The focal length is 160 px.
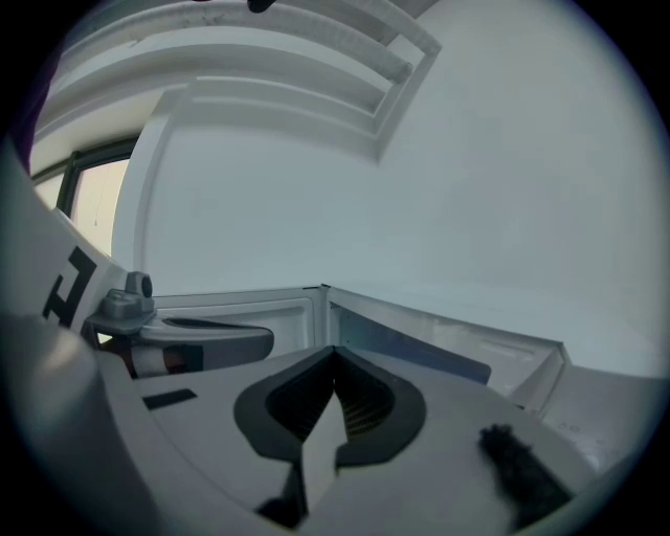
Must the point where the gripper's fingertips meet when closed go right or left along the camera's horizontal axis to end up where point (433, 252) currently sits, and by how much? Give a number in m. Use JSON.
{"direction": "right", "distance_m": 0.331}

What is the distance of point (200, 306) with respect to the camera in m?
0.206

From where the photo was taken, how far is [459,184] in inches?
14.96

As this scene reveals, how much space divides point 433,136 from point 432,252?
44.1 cm

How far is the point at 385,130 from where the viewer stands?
647 millimetres

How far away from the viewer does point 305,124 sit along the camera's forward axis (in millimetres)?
546

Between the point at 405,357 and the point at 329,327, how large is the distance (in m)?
0.243

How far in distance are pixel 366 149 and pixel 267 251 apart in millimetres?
711

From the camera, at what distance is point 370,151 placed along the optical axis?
2.311ft

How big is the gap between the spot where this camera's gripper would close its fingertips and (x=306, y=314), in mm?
208

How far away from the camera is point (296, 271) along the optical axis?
549 millimetres

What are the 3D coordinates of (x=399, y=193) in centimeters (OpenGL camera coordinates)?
(26.5, 32.0, -60.7)

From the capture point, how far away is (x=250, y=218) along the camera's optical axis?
47.3cm

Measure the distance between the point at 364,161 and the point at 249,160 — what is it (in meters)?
0.525

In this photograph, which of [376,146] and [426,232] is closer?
[426,232]

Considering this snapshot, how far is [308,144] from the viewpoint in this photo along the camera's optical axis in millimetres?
557

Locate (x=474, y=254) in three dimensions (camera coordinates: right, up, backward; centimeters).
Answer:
(38.4, 3.8, -35.7)

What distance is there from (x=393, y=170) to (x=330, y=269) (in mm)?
536

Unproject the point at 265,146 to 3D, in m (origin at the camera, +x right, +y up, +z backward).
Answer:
(-0.271, 0.465, -0.480)

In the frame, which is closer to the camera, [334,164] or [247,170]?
[247,170]

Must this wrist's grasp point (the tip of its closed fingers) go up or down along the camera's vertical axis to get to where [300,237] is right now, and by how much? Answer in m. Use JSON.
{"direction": "up", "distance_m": 0.166}

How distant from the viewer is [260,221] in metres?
0.487

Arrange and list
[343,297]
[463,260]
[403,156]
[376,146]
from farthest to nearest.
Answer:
[376,146]
[403,156]
[463,260]
[343,297]

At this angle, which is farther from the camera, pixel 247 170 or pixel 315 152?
pixel 315 152

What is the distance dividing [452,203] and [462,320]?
470 mm

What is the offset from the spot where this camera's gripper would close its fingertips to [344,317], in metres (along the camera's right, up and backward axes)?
(0.025, -0.059, -0.243)

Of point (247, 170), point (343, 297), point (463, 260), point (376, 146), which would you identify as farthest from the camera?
point (376, 146)
